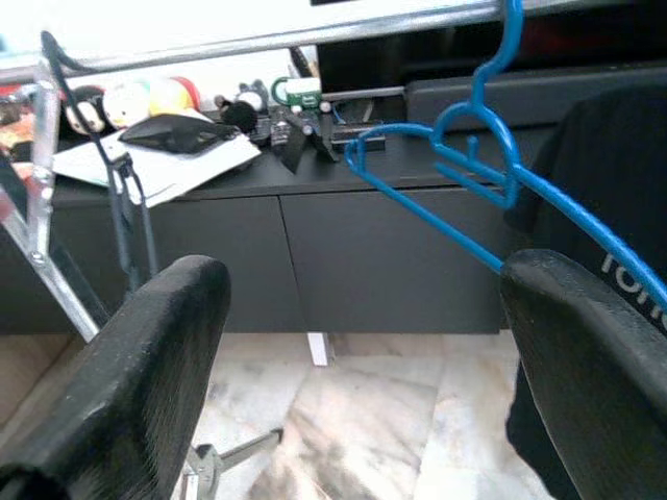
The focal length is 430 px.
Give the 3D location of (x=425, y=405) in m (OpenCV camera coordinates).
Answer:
(0.201, 0.351, 0.956)

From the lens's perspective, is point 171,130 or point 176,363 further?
point 171,130

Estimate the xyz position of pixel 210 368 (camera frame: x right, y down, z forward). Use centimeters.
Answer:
(-2.8, 2.6, 9.2)

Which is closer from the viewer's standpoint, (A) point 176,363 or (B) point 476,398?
(A) point 176,363

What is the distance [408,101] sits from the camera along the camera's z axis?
749mm

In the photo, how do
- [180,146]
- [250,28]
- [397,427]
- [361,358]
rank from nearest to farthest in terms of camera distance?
[250,28] < [180,146] < [397,427] < [361,358]

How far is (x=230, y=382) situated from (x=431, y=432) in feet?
1.627

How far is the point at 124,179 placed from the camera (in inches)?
17.33

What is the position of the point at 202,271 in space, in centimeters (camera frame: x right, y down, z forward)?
(-2.8, 0.4, 8.8)

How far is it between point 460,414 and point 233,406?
52.0 centimetres

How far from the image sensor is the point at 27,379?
42.54 inches

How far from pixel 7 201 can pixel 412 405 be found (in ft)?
2.824

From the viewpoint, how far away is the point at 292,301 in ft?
2.722

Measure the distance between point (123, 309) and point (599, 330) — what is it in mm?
78

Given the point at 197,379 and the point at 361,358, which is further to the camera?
the point at 361,358

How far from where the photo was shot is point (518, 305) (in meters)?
0.092

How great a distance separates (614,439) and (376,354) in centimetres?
104.4

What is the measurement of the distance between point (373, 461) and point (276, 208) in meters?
0.562

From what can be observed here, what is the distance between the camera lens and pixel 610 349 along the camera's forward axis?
6.5 centimetres

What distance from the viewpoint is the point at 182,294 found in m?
0.076

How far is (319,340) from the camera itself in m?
0.999

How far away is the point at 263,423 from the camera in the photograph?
0.963 m

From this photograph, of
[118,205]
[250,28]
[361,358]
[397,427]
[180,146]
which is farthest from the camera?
[361,358]
